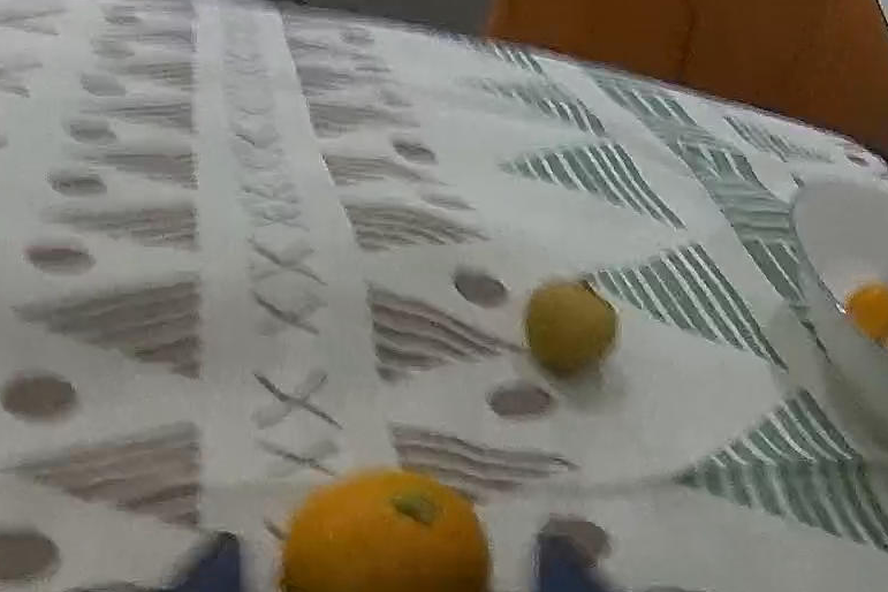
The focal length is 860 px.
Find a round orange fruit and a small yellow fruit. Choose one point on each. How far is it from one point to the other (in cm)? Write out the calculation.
Round orange fruit: at (386, 561), depth ≈ 13.3 cm
Small yellow fruit: at (571, 327), depth ≈ 22.9 cm
Difference in the image plane ≈ 6.3 cm
Depth difference = 22.9 − 13.3 = 9.6 cm
Total distance = √(difference in the image plane² + depth difference²) = √(6.3² + 9.6²) = 11.5 cm
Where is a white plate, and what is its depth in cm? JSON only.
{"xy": [859, 228], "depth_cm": 31.8}
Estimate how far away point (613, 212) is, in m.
0.320
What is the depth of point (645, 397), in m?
0.235
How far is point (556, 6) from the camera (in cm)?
62.0
